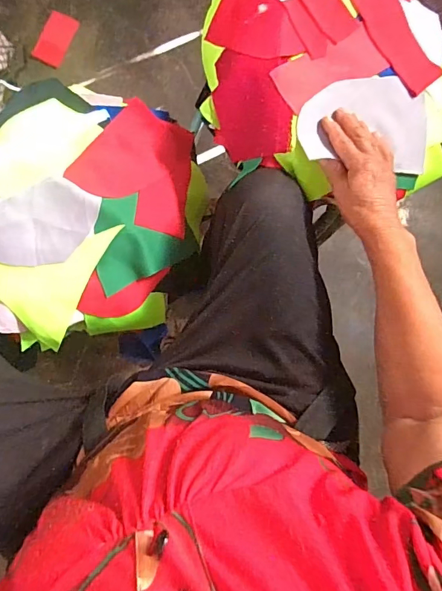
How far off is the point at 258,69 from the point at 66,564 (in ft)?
1.693

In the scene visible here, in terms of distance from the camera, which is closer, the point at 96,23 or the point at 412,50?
the point at 412,50

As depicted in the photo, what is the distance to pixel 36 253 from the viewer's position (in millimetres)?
550

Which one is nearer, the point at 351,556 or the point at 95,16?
the point at 351,556

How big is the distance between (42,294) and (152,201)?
19.5cm

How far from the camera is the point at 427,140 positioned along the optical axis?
1.830ft

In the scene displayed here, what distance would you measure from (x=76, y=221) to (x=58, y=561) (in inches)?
15.63

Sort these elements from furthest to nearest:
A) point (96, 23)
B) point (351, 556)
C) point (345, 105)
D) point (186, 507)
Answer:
point (96, 23), point (345, 105), point (186, 507), point (351, 556)

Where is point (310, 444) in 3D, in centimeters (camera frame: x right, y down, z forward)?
(8.6, 14.3, 43.1)

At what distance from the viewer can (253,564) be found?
0.739ft

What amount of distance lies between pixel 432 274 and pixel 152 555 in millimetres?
1037

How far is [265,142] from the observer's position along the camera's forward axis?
1.691 feet

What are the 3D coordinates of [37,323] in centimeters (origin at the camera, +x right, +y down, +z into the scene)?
(-25.1, 3.8, 56.9)

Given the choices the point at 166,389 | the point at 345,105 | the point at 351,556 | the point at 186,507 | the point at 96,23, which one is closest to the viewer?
the point at 351,556

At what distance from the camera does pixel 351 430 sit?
1.648 feet

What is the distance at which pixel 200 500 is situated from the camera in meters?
0.271

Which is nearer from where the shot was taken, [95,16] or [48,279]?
[48,279]

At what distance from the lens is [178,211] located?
0.607 m

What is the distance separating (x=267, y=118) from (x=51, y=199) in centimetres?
29.6

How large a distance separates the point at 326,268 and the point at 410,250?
62.0 cm

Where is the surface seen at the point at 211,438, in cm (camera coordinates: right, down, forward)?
(-0.8, 10.8, 33.1)

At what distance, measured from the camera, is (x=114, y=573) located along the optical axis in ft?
0.800

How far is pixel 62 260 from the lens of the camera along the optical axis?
0.558 m
